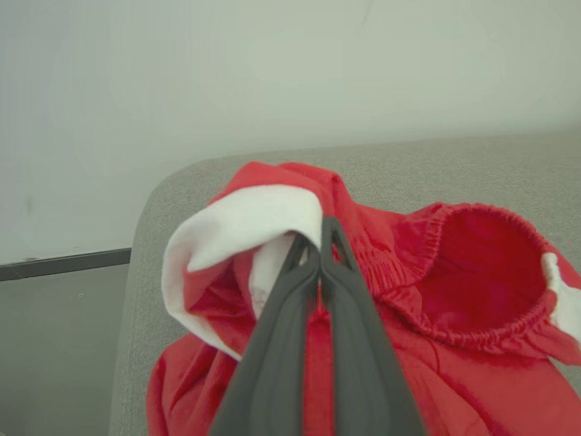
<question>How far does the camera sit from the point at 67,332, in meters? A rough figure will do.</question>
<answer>About 0.49 m</answer>
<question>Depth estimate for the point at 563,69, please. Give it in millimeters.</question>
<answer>About 424 mm</answer>
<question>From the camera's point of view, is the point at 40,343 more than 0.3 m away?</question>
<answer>Yes</answer>
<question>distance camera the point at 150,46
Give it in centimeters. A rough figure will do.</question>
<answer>About 35 cm</answer>
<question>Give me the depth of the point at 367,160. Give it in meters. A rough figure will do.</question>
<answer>About 0.27 m</answer>
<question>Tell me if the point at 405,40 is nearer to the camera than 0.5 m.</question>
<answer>Yes</answer>
